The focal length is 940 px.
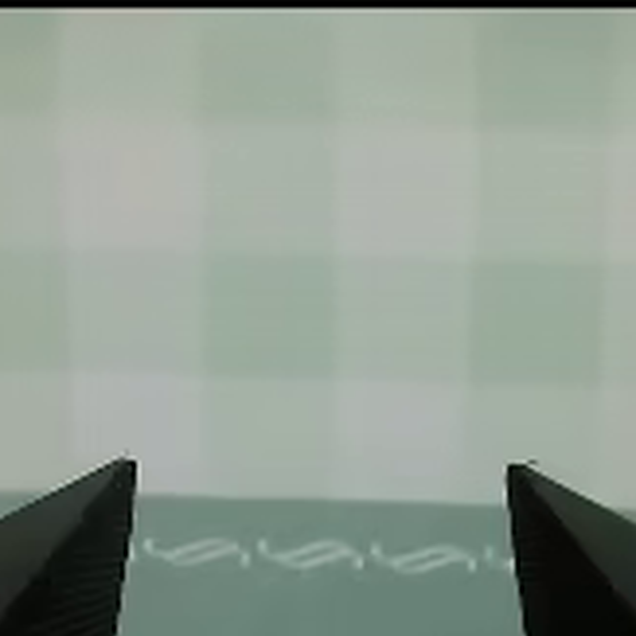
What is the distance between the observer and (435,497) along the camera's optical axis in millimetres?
290

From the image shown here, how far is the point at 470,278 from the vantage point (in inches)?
11.10

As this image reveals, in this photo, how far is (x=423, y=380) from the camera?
28.6 centimetres

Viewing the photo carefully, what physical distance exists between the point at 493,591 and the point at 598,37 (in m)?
0.17

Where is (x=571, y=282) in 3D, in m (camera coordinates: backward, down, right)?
(-0.281, -0.011, 0.076)

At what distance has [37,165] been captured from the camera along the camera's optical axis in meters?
0.28

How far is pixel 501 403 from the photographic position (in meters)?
0.29

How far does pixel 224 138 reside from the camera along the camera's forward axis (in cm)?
28.0

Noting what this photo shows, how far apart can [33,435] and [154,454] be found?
0.04 m

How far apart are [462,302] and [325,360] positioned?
0.04 m

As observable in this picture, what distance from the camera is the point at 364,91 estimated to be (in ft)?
0.91

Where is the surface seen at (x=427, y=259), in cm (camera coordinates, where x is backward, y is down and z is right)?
(-28.2, -1.8, 3.3)

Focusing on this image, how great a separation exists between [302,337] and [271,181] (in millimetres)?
48

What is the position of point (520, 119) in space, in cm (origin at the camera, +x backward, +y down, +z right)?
(-27.7, -5.9, 6.0)

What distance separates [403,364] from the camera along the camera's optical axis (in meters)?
0.28

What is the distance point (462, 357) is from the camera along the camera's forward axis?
0.28m

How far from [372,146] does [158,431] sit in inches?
4.28

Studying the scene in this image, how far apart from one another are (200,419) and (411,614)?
0.299 ft
